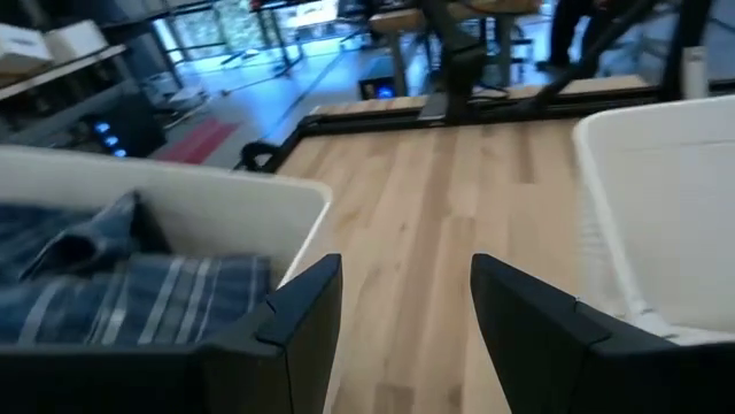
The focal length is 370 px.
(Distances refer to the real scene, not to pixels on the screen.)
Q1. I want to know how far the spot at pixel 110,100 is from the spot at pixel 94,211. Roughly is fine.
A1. 344 cm

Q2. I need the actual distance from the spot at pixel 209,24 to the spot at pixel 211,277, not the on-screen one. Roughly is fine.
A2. 489 cm

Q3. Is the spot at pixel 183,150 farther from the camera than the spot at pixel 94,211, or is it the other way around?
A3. the spot at pixel 183,150

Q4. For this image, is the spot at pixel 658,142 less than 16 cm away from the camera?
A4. no

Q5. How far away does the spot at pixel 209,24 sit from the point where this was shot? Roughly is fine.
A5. 426 cm

